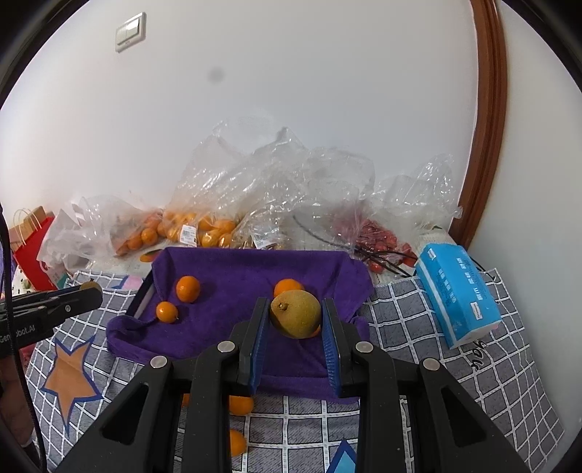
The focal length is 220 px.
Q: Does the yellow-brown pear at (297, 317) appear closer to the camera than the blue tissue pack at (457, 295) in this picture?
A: yes
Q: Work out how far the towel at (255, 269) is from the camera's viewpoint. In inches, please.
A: 14.1 inches
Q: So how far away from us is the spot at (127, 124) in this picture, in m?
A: 0.351 metres
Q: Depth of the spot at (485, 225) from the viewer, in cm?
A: 40.4 centimetres
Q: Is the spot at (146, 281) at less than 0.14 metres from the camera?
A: no
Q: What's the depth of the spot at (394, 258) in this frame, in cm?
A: 36.0 centimetres
